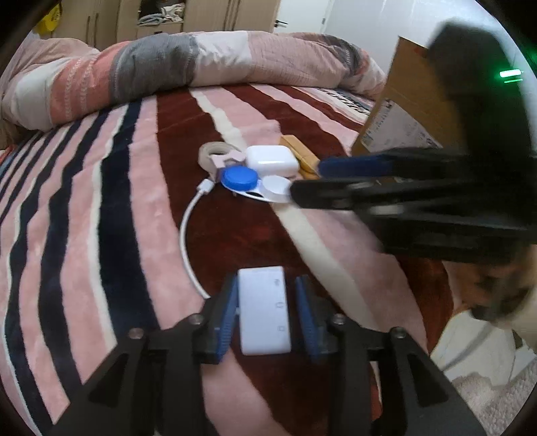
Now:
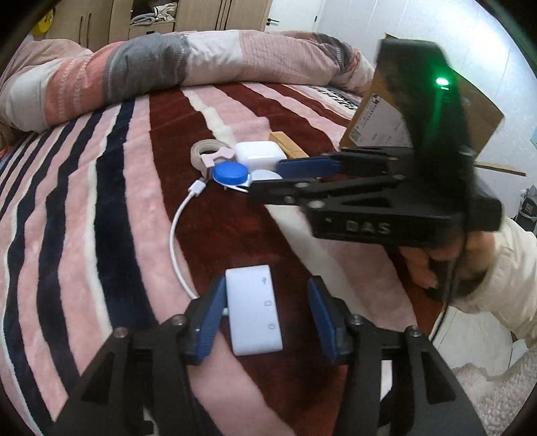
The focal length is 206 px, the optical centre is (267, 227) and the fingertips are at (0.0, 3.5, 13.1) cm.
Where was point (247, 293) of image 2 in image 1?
[260, 293]
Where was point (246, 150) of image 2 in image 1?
[256, 155]
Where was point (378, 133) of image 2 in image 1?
[390, 138]
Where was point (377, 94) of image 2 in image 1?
[389, 98]
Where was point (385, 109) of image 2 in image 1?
[398, 114]
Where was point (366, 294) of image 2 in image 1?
[377, 305]
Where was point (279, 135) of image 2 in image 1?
[290, 138]
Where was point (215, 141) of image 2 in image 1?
[225, 144]
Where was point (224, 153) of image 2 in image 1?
[234, 155]
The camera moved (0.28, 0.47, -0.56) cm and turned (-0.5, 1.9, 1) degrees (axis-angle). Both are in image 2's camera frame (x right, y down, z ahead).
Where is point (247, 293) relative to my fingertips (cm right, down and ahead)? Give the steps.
In image 1: (260, 293)
Lens distortion: too large to triangulate
Estimated depth ≈ 11.5 cm
Right of the camera = (x - centre x) * depth / focal length = (247 - 267) * 11.5 / 206 = -1.1 cm
Down from the camera = (y - centre y) * depth / focal length = (293 - 227) * 11.5 / 206 = 3.7 cm
From the fingertips = (right, down, depth) - fingertips = (-1.1, 3.7, 11.5) - (0.0, 3.5, 13.1) = (-1.1, 0.2, -1.6) cm
Would closing now pinch that exact spot? yes
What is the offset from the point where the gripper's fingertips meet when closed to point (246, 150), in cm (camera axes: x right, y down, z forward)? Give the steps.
In image 1: (256, 155)
Lens distortion: small
Corrected for the turn = (256, 155) rotated by (0.5, -1.9, -1) degrees = (248, 153)
Disparity in y = 153 - 150 = 3 px, too small to triangulate
Estimated depth ≈ 19.4 cm
Right of the camera ≈ -2.2 cm
Down from the camera ≈ -7.6 cm
From the fingertips = (right, down, depth) - fingertips = (-2.2, -7.6, 19.4) - (0.0, 3.5, 13.1) = (-2.2, -11.1, 6.3) cm
Would closing now pinch that exact spot? no
